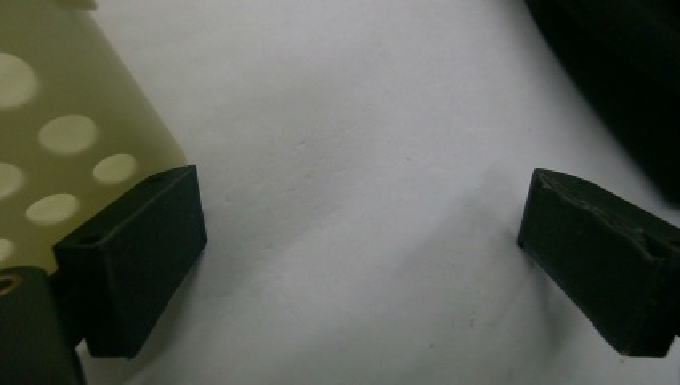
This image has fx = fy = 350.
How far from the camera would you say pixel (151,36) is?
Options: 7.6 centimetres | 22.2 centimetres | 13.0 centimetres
13.0 centimetres

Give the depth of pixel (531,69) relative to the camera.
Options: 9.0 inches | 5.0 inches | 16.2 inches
5.0 inches

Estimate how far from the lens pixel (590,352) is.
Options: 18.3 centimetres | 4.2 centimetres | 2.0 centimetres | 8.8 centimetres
8.8 centimetres

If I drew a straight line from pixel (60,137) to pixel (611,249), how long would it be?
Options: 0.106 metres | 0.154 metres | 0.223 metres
0.106 metres

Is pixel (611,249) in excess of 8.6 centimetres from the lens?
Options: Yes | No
No

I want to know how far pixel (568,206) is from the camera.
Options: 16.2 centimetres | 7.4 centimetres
7.4 centimetres

